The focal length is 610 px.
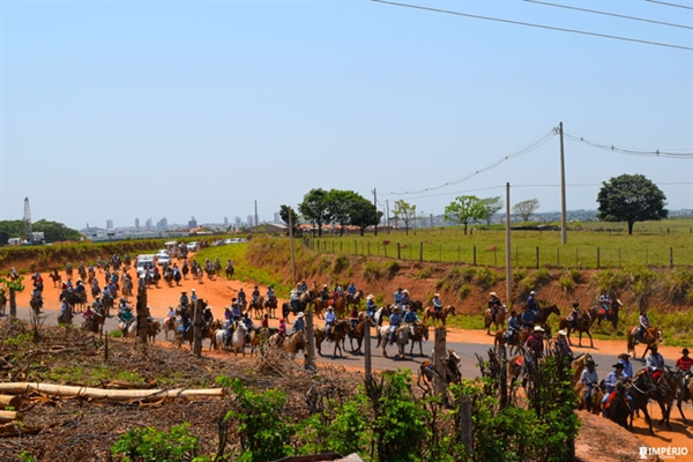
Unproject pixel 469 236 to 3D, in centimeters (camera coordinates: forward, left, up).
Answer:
(6706, -1344, -57)

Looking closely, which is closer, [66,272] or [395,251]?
[395,251]

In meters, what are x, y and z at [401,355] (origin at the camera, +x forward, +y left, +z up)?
(22.19, -1.98, -4.49)

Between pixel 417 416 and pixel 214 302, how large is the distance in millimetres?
33406

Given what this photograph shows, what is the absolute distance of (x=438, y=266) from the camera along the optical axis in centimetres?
3666

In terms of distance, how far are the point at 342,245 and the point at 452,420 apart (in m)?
41.7

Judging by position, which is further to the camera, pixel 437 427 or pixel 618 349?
pixel 618 349

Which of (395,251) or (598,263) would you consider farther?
(395,251)

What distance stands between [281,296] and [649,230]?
5384 centimetres

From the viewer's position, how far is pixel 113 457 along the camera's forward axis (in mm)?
9422

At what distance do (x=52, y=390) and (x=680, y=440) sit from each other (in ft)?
44.9

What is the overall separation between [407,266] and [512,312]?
16.7m

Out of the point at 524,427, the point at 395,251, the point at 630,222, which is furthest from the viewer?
the point at 630,222

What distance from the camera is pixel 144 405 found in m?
12.3

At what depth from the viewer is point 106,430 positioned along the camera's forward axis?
1063 centimetres

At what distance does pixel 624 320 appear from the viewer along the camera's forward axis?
88.1 ft

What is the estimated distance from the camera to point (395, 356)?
72.5 feet

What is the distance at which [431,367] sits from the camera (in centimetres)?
1450

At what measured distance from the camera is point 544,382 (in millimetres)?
11453

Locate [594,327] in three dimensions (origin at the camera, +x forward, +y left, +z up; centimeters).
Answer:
(2684, -1084, -422)

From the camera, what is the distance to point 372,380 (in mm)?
9797

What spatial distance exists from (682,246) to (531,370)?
121 feet

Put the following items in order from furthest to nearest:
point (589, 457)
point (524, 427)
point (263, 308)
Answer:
point (263, 308)
point (589, 457)
point (524, 427)
